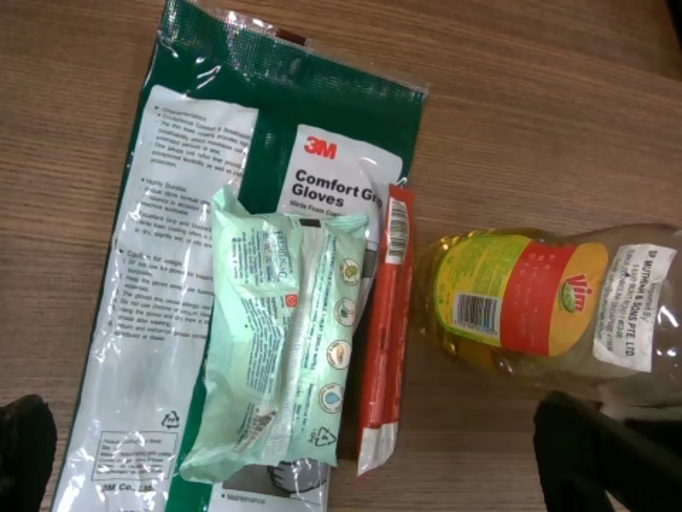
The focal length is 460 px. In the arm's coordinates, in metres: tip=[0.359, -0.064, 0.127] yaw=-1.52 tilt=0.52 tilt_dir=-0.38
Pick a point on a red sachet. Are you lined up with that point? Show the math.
Red sachet: at (387, 327)
Spot straight below the gripper: (237, 338)
Error right in the image ≈ 0.076 m
Error up in the image ≈ 0.000 m
Image right, in the arm's axes = (cos(yaw), sin(yaw)) = (cos(-1.52), sin(-1.52)) = (0.051, -0.999)
Image up, in the arm's axes = (-sin(yaw), cos(yaw)) = (0.999, 0.051)
Move = error right · image right + error up · image up = 0.076 · (0.051, -0.999) + 0.000 · (0.999, 0.051) = (0.004, -0.076) m
New position = tip + move = (0.359, -0.064) + (0.004, -0.076) = (0.363, -0.140) m
Length of the move = √(0.004² + (-0.076)²) = 0.076 m
Lined up (within 0.02 m)? 0.076 ≥ 0.02, so no
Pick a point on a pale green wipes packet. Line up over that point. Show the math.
Pale green wipes packet: at (272, 342)
Spot straight below the gripper: (237, 338)
Error right in the image ≈ 0.013 m
Error up in the image ≈ -0.001 m
Image right, in the arm's axes = (cos(yaw), sin(yaw)) = (cos(-1.52), sin(-1.52)) = (0.051, -0.999)
Image up, in the arm's axes = (-sin(yaw), cos(yaw)) = (0.999, 0.051)
Move = error right · image right + error up · image up = 0.013 · (0.051, -0.999) + (-0.001) · (0.999, 0.051) = (0.000, -0.013) m
New position = tip + move = (0.359, -0.064) + (0.000, -0.013) = (0.359, -0.077) m
Length of the move = √(0.000² + (-0.013)²) = 0.013 m
Lined up to begin with (within 0.02 m)? 0.013 < 0.02, so yes
